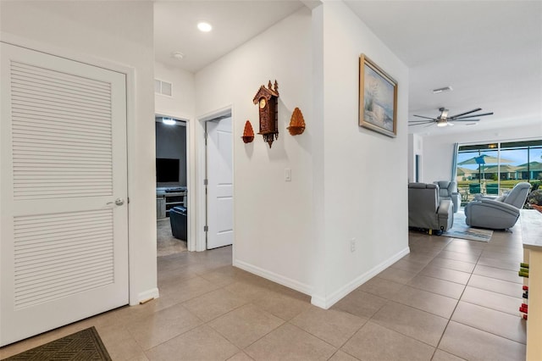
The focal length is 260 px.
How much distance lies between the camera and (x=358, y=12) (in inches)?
97.9

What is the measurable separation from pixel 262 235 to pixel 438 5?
9.23 ft

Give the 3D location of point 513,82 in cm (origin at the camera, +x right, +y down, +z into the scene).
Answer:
(399, -161, 426)

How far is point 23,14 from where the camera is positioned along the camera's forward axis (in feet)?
5.75

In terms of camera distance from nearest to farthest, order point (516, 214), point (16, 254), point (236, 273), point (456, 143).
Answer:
point (16, 254) → point (236, 273) → point (516, 214) → point (456, 143)

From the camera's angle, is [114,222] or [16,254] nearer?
[16,254]

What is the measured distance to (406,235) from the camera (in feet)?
12.1

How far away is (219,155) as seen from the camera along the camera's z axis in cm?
407

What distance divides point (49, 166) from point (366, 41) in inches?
120

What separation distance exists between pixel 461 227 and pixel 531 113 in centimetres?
352

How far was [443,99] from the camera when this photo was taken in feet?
17.1

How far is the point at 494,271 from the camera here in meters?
2.96

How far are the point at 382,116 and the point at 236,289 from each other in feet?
8.09

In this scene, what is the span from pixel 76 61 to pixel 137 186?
1.04 meters

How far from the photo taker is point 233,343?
172cm

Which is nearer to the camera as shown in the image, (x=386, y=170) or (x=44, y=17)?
(x=44, y=17)

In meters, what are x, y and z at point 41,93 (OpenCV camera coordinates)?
(-1.62, -0.61, 1.83)

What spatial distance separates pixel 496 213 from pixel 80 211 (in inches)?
261

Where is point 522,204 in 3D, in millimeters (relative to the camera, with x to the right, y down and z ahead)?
(5364, 516, 5531)

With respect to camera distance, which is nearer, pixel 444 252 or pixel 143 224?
pixel 143 224

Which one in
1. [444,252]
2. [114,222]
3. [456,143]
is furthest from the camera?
[456,143]

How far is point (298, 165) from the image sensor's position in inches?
101

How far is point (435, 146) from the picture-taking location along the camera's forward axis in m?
9.24
